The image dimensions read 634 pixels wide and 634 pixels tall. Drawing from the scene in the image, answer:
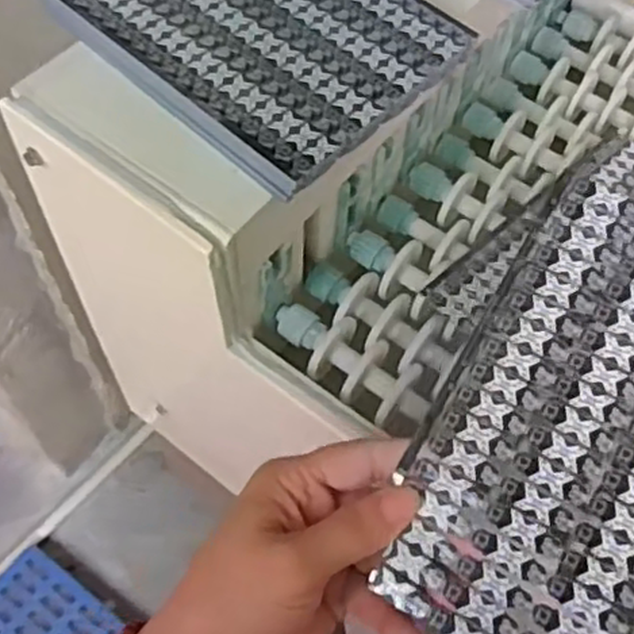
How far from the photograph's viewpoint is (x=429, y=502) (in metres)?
0.34

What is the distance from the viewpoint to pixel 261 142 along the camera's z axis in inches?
15.13

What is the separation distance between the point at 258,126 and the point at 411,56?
3.72 inches

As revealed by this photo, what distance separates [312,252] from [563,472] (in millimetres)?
215

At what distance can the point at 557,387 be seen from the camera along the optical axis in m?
0.33

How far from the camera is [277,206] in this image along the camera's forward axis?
396 mm

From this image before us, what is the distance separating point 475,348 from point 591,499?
0.07 meters

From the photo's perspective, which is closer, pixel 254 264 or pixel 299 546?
pixel 299 546

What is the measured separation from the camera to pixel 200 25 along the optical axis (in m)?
0.42

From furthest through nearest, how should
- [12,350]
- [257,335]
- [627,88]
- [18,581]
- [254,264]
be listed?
[18,581] > [12,350] > [627,88] > [257,335] > [254,264]

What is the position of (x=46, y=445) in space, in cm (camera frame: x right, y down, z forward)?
(-41.4, 19.2, 130.7)

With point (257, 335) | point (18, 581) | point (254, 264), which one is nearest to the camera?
point (254, 264)

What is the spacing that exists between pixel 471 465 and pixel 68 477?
1143 millimetres

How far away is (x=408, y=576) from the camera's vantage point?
33.6cm

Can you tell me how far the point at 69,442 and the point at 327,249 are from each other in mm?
933

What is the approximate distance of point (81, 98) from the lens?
0.41m

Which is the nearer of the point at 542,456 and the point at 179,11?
the point at 542,456

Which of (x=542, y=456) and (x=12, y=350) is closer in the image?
(x=542, y=456)

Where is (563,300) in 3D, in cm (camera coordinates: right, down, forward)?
(10.5, -0.8, 33.9)

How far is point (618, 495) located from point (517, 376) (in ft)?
0.20

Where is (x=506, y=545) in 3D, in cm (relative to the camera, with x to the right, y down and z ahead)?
(7.6, 9.0, 32.9)

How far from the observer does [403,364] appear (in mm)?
467

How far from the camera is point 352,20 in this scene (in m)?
0.43
